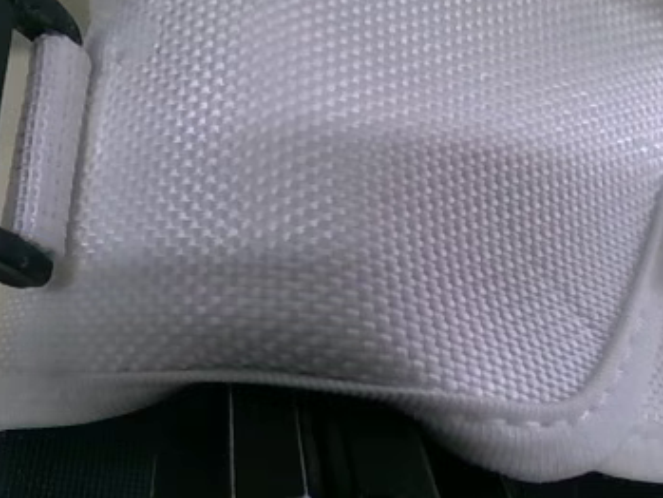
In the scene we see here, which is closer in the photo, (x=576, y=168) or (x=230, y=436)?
(x=230, y=436)

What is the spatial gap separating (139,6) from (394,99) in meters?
0.031

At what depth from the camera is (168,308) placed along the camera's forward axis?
0.072 meters

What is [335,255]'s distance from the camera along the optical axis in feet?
0.235

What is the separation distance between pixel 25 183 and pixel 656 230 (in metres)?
0.076

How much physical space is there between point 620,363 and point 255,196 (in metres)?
0.044

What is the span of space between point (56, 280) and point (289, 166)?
0.028 m

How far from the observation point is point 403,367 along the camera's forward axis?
0.069 meters

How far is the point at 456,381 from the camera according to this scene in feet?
0.230

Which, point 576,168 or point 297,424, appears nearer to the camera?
point 297,424

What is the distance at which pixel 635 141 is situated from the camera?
3.86 inches

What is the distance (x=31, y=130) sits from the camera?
7.6 centimetres

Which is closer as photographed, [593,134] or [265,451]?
[265,451]

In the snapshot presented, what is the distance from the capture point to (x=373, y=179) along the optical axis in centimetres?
7.7

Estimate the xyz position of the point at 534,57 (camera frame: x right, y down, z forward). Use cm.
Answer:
(2.4, -2.3, 9.3)

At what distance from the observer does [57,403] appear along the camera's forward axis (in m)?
0.081

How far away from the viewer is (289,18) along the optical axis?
8.2 cm

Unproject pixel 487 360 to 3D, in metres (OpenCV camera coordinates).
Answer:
(0.015, 0.011, 0.073)

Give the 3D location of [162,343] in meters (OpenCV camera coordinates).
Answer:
(-0.017, 0.009, 0.072)
